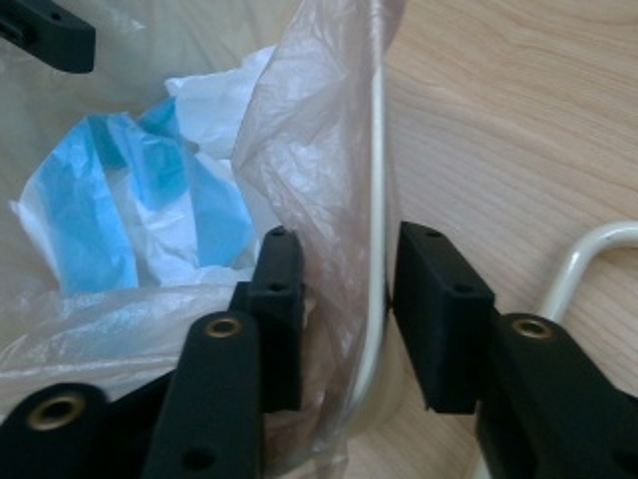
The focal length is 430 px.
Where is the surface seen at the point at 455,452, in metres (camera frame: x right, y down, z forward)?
(0.058, 0.090, 0.183)

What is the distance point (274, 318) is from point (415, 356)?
0.03m

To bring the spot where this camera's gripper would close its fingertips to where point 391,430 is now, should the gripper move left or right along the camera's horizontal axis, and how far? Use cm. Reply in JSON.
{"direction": "right", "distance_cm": 2.6}

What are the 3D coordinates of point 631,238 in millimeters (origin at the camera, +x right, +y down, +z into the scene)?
(141, 0, 198)

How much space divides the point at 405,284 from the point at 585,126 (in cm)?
19.1

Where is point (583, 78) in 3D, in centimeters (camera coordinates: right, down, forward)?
(14.5, -8.8, 24.0)

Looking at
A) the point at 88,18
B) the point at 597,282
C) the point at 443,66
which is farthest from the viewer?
the point at 443,66

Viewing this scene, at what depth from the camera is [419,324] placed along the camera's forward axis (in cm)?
8.7

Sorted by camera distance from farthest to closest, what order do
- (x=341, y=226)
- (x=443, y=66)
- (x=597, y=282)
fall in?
(x=443, y=66) → (x=597, y=282) → (x=341, y=226)

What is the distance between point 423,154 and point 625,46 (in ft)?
0.41

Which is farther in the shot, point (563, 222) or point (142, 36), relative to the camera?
point (563, 222)

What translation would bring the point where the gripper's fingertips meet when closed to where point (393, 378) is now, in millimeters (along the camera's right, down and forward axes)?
(28, 54, 85)

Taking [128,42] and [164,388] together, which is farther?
[128,42]

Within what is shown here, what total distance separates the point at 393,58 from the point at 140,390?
267 mm

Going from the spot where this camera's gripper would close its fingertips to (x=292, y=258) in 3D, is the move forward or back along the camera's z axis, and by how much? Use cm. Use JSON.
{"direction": "back", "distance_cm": 2.2}

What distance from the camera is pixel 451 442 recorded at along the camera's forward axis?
0.18m

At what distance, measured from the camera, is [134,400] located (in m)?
0.06

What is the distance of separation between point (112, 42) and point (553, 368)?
7.68 inches

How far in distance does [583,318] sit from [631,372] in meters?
0.03

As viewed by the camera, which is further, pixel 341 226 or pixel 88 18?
pixel 88 18

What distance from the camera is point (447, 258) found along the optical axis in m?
0.09

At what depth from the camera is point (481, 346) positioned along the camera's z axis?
78 mm

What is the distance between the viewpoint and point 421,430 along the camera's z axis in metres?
0.19

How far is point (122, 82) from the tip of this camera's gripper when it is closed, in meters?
0.15

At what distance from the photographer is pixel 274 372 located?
7.9 centimetres

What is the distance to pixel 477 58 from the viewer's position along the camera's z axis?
264 millimetres

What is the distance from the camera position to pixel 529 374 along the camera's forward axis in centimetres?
6.2
